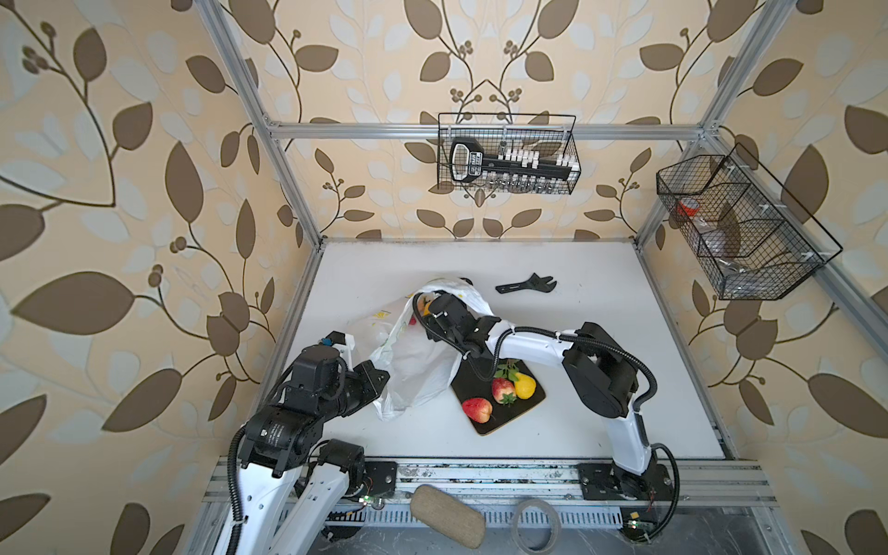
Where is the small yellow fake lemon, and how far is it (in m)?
(526, 386), 0.838 m
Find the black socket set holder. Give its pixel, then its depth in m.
(469, 160), 0.855 m
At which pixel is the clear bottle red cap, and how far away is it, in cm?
(728, 267), 73.3 cm
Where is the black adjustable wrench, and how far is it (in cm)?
(545, 284), 109.5 cm
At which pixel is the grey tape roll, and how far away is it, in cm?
(553, 517), 72.2 cm
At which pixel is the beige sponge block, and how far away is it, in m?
(437, 508), 0.689 m
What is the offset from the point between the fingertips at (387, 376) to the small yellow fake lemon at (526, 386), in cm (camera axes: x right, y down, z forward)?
31.3, 6.6, 14.2
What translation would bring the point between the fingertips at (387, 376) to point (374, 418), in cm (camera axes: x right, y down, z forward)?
-1.2, 5.8, -6.4
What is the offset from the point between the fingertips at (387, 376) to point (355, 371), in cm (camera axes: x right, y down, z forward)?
-3.8, -3.7, -9.2
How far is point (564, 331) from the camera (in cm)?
56.8
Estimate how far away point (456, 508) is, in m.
0.691
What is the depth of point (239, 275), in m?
0.865
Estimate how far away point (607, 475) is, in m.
0.756
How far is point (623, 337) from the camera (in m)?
0.983
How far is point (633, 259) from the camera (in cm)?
118.2
